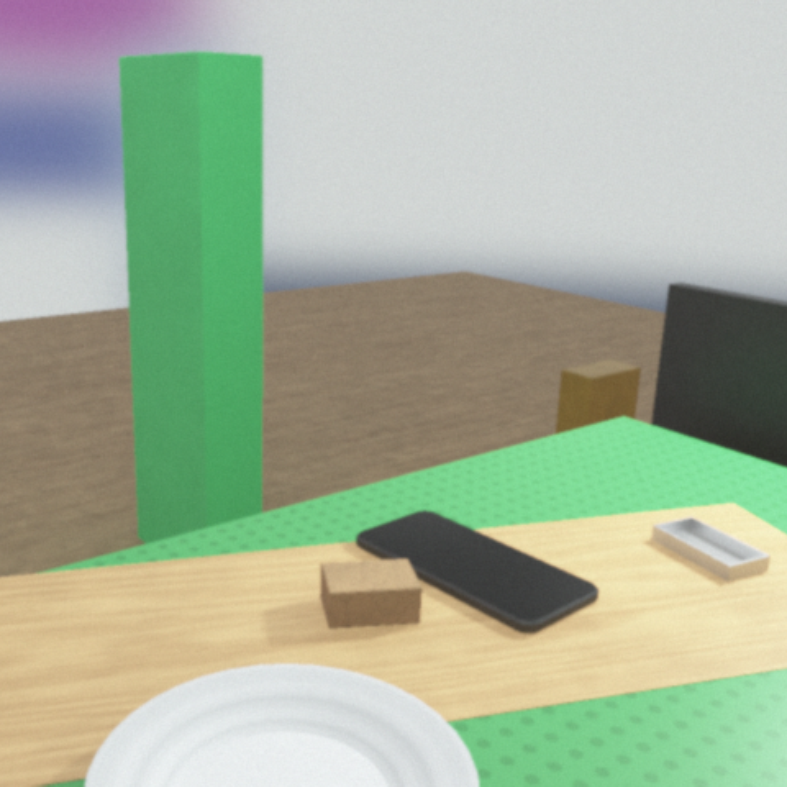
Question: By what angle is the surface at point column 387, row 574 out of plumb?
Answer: 90°.

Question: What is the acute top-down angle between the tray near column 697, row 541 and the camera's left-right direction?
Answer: 60°.

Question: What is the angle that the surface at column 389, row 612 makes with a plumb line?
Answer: 0°.

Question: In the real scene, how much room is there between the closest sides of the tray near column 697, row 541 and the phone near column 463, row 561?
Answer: 0.09 meters.

